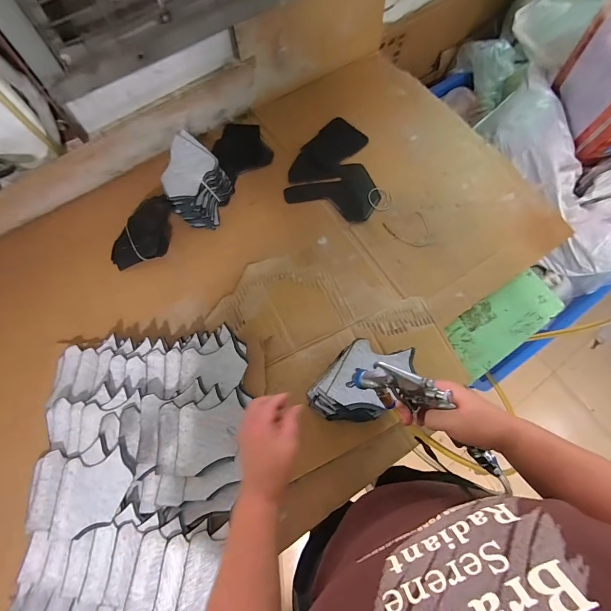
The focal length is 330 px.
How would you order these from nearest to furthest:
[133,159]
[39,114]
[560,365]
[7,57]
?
[7,57]
[39,114]
[133,159]
[560,365]

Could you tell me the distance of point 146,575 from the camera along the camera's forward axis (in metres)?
0.455

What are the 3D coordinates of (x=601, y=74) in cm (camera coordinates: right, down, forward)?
(54.7, -42.7, 60.0)

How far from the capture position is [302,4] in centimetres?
61.5

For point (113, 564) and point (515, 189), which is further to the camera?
point (515, 189)

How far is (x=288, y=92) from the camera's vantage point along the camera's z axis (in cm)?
75.2

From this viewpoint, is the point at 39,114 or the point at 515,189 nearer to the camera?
the point at 39,114

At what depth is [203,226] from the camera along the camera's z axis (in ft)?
2.078

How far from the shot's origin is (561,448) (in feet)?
1.067

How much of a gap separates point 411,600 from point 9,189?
0.730 m

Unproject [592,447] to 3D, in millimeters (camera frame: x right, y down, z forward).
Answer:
(1210, 599, 1372)

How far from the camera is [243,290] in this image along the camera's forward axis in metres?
0.595

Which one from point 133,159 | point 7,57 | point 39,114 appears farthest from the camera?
point 133,159

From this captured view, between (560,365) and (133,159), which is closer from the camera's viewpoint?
(133,159)

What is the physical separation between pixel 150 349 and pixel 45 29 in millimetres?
463

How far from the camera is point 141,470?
0.486 meters

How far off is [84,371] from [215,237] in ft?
1.057

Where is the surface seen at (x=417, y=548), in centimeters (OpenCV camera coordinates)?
(8.3, 18.0, 24.0)

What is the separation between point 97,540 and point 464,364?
2.096 feet

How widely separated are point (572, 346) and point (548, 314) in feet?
3.032

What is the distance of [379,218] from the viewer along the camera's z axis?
25.24 inches

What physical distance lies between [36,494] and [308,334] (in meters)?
0.465

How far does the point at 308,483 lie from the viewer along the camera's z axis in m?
0.517
